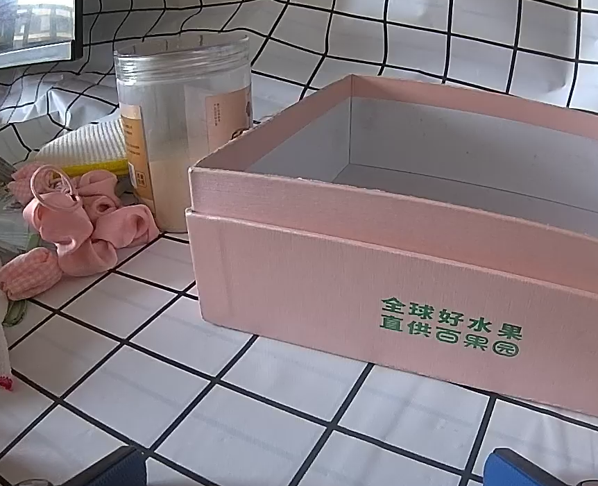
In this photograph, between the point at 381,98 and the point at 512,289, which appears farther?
the point at 381,98

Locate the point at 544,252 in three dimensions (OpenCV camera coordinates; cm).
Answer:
(7.4, 0.1, 14.4)

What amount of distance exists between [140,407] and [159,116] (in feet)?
0.48

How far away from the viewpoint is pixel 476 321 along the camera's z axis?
165 mm

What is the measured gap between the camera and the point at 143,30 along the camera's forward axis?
0.46 meters

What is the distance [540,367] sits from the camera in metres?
0.16

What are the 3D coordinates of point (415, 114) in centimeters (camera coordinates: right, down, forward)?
(7.4, -8.5, 32.4)

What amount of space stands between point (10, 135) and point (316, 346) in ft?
1.30

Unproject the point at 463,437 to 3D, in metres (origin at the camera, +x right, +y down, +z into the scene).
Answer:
(0.055, 0.064, 0.158)

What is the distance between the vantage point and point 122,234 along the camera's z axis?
0.826 ft

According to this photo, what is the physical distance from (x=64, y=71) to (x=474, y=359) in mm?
501

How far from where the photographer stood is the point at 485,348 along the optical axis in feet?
0.55

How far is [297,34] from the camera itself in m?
0.39

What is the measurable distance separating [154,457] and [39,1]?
0.39m

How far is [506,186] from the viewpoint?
318 mm

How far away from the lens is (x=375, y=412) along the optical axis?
17.0 centimetres

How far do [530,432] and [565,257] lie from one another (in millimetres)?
63

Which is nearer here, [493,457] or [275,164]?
[493,457]

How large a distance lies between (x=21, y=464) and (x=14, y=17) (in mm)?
401

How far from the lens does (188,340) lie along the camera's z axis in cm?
20.2

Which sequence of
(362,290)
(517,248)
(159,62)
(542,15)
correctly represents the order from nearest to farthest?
(517,248)
(362,290)
(159,62)
(542,15)

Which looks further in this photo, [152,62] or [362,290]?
[152,62]

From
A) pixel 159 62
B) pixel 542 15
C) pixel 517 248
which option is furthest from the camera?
pixel 542 15
